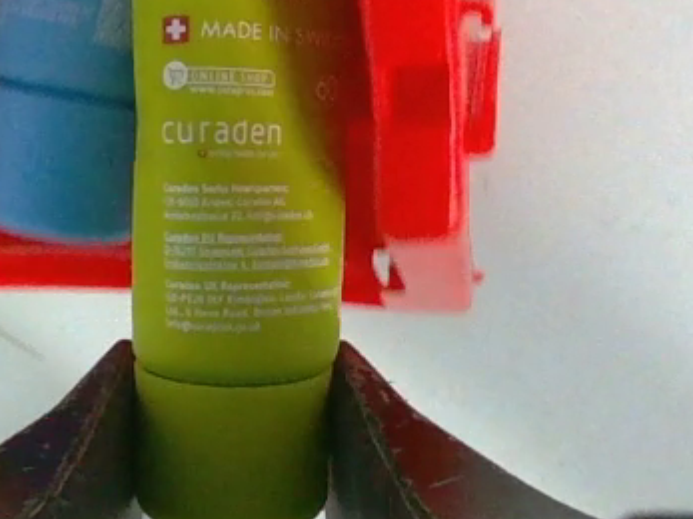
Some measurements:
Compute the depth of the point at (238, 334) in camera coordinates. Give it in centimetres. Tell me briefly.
From the lens, the point at (238, 334) is about 11.7 cm away.
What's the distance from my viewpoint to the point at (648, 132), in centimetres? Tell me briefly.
The estimated depth of the point at (648, 132) from the camera is 16.8 cm.
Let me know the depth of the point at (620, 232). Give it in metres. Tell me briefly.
The camera sees the point at (620, 232) at a depth of 0.178 m.
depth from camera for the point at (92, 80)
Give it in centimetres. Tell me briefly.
The distance between the lens and the point at (92, 80) is 12.8 cm.
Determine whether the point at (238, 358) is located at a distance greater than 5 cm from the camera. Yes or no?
yes
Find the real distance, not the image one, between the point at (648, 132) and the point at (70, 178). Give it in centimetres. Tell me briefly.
From the point at (648, 132) to the point at (70, 178) it is 10.6 cm.
